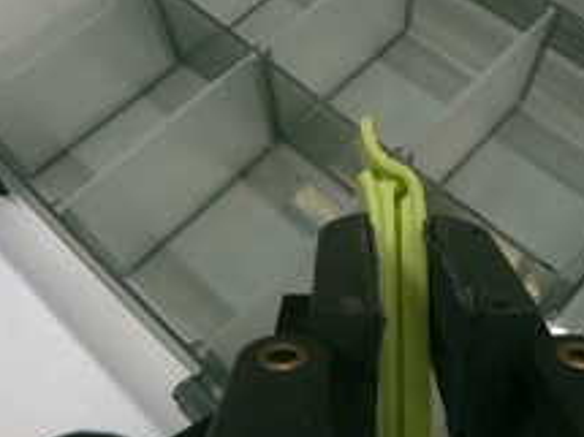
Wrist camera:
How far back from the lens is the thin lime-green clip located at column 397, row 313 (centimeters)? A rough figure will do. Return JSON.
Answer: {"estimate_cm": 9}
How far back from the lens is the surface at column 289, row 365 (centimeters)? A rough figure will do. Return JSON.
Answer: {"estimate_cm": 7}
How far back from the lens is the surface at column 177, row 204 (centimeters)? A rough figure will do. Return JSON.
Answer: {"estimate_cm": 17}
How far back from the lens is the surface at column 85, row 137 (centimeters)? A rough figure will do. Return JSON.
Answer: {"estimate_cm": 20}
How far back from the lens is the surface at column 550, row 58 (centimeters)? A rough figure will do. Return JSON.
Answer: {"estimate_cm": 19}
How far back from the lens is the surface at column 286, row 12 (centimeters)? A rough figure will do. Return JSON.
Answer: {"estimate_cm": 22}
